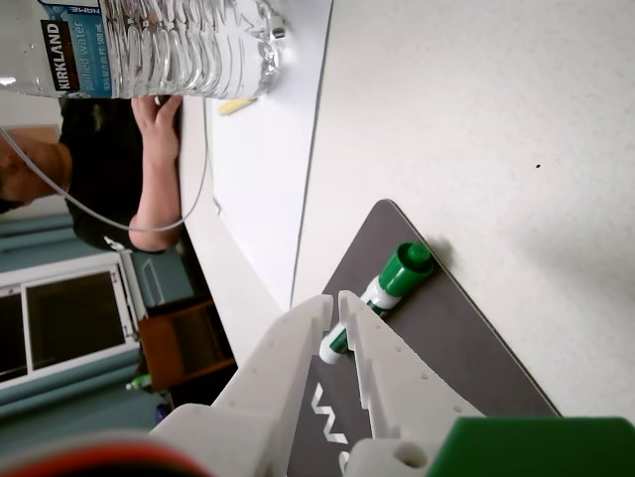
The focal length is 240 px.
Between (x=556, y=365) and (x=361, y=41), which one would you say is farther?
(x=361, y=41)

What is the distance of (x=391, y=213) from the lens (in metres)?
0.11

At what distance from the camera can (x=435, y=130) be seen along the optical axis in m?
0.09

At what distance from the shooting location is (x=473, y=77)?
7.7 centimetres

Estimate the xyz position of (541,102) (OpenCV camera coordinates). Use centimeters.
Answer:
(6.3, -3.7, 6.6)

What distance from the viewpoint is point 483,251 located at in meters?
0.09

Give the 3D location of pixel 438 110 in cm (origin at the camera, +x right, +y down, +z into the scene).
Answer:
(4.6, -4.6, 8.8)

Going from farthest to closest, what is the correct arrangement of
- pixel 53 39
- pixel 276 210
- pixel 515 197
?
pixel 276 210 → pixel 53 39 → pixel 515 197

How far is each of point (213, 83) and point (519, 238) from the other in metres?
0.17

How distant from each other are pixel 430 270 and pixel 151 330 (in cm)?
49.2

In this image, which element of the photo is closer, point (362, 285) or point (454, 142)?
point (454, 142)

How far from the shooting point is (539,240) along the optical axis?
7.3cm

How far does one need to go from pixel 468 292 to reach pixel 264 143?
16.0 cm

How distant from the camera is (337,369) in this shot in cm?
17.0

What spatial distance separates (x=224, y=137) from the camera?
22.1 centimetres

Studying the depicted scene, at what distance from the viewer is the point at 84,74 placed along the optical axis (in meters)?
0.12

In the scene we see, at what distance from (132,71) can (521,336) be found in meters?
0.21

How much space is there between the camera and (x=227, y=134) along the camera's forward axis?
21.7cm

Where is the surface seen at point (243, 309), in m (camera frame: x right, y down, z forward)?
(-0.068, 0.073, 0.250)

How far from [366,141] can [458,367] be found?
107 millimetres

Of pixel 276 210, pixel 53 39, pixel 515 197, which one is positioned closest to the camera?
pixel 515 197

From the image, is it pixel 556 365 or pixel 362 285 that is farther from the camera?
pixel 362 285
